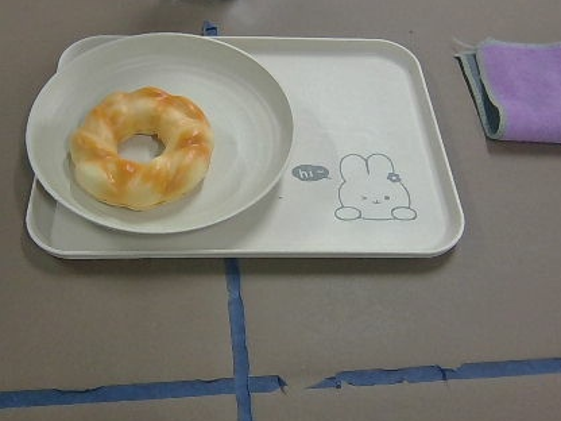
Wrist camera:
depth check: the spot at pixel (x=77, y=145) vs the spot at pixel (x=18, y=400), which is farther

The spot at pixel (x=77, y=145).

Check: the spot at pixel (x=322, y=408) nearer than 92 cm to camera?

Yes.

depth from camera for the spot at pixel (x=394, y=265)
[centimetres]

44.1 cm.

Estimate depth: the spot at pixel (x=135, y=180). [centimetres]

42.3 cm.

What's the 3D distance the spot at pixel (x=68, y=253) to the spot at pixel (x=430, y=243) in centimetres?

25.0 cm.

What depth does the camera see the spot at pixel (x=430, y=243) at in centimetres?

45.2 cm.

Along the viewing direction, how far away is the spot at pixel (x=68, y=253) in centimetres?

40.7 cm.

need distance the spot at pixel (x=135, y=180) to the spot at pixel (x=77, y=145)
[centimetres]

5.4 cm.

